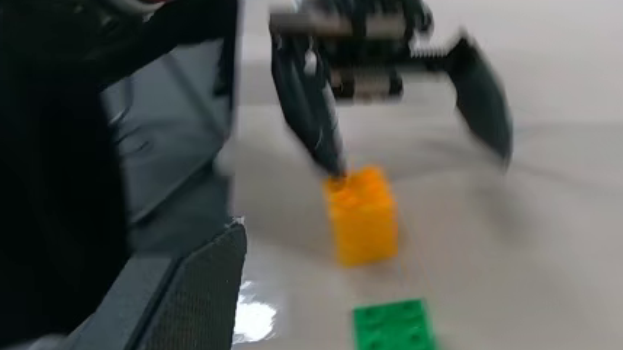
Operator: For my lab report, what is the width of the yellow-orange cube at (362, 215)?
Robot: About 3.1 cm
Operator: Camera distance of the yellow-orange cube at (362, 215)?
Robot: About 27.2 cm
